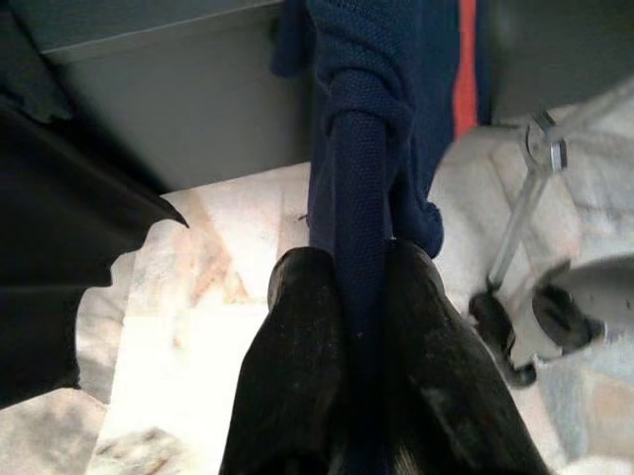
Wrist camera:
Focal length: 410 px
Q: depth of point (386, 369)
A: 6.5 centimeters
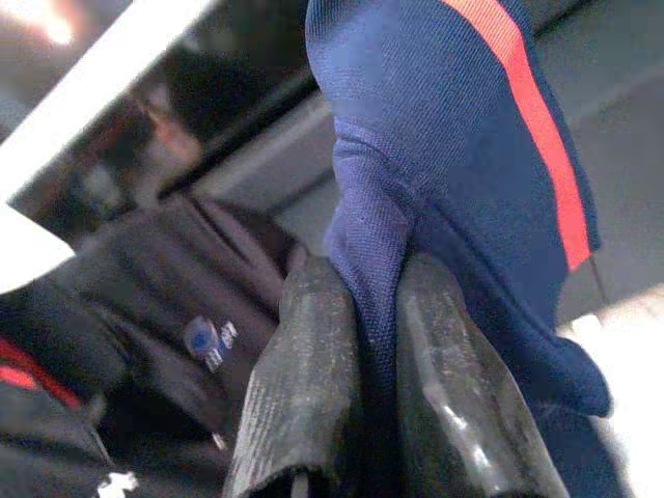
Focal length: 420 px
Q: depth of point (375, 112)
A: 9.9 centimeters
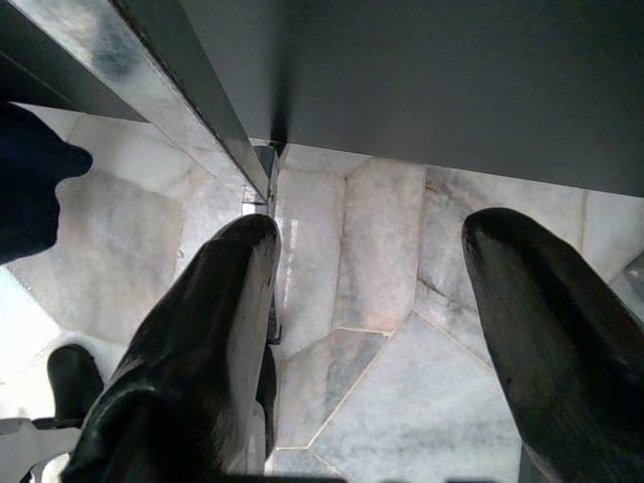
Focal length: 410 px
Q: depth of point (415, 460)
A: 65.4 centimeters
